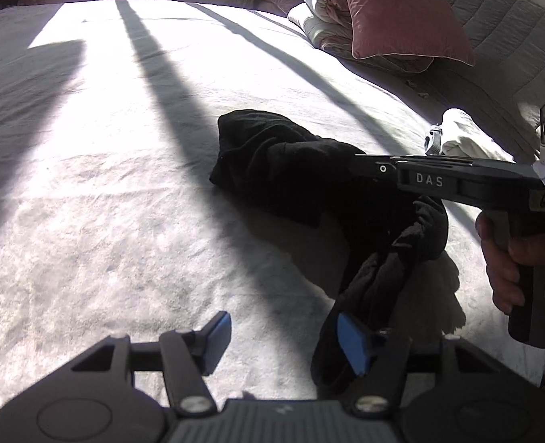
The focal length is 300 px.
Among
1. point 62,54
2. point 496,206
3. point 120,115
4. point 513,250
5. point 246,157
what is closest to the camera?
point 496,206

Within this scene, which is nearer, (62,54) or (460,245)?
(460,245)

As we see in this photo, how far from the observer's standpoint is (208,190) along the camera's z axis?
265 mm

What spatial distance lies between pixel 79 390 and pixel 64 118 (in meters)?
0.346

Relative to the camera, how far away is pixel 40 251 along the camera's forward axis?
17.0 centimetres

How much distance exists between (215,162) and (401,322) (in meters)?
0.229

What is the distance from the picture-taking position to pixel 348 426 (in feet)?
0.158

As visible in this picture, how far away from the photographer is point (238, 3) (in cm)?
185.1

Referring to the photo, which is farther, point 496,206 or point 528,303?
point 528,303

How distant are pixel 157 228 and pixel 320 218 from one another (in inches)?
5.73

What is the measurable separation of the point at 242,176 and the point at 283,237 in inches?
2.49

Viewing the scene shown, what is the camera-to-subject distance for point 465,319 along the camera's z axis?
24.9 cm

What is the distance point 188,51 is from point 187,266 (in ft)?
1.700

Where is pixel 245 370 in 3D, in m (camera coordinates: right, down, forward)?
(-0.017, 0.088, 0.163)

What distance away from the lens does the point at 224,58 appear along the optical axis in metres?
0.548

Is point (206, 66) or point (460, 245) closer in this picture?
point (460, 245)

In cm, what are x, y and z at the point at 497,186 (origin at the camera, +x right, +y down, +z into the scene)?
(12.5, -2.3, 13.3)

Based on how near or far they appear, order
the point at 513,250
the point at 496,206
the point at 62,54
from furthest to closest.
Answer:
the point at 62,54 → the point at 513,250 → the point at 496,206

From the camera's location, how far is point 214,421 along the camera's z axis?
51 millimetres

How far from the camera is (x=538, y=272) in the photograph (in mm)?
151

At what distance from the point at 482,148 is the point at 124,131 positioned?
0.572 metres

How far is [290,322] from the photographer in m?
0.193

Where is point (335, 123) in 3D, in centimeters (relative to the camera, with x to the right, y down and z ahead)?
(10.0, -16.0, 46.2)
